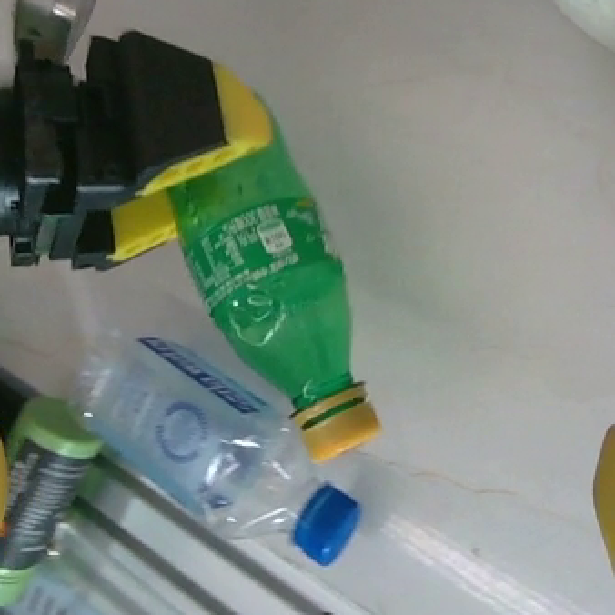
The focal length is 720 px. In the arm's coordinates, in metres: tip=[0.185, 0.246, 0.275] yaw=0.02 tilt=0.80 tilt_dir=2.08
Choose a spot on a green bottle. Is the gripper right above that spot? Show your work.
Green bottle: at (264, 264)
Spot straight below the gripper: (550, 390)
Offset right in the image ≈ -0.092 m
Offset up in the image ≈ 0.051 m
Image right, in the arm's axes = (cos(yaw), sin(yaw)) = (cos(0.02), sin(0.02)) = (1.000, 0.020)
Image up, in the arm's axes = (-sin(yaw), cos(yaw)) = (-0.020, 1.000)
Move = offset right * image right + offset up * image up = -0.092 * (1.000, 0.020) + 0.051 * (-0.020, 1.000) = (-0.093, 0.049) m
New position = tip + move = (0.185, 0.246) + (-0.093, 0.049) = (0.092, 0.295) m
Distance to move = sqrt((-0.093)^2 + 0.049^2) = 0.105 m
Lined up (within 0.02 m)? 0.105 >= 0.02, so no
